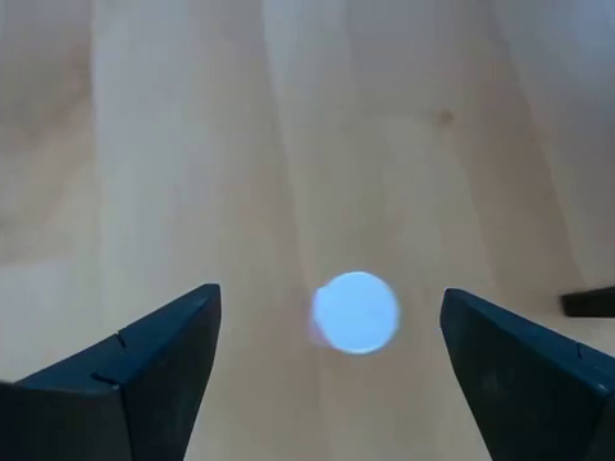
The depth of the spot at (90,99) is 20.9 centimetres.
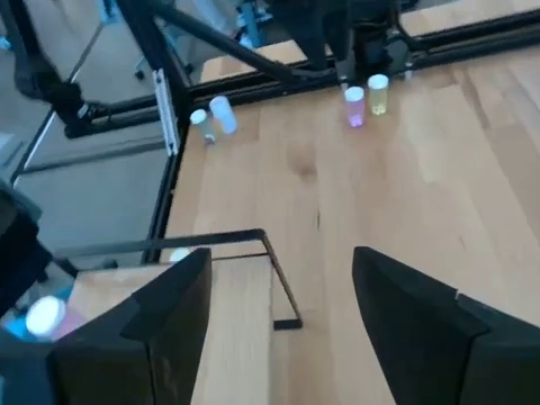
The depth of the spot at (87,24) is 332.0 centimetres.
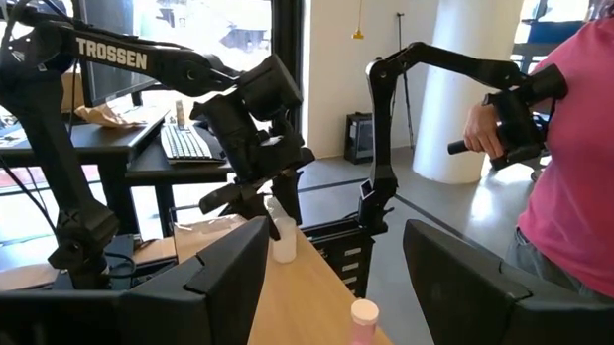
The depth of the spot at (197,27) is 291.5 centimetres.
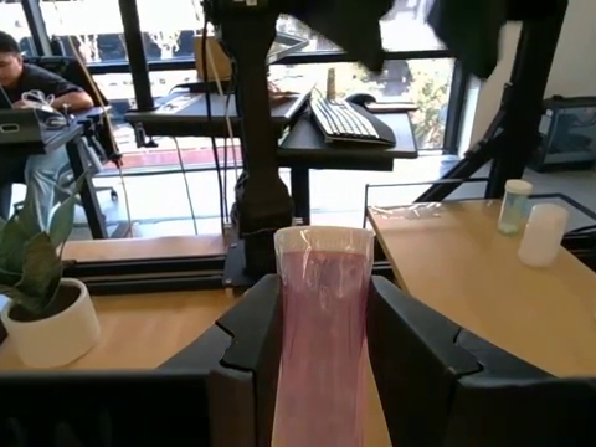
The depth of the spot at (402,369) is 7.8 centimetres.
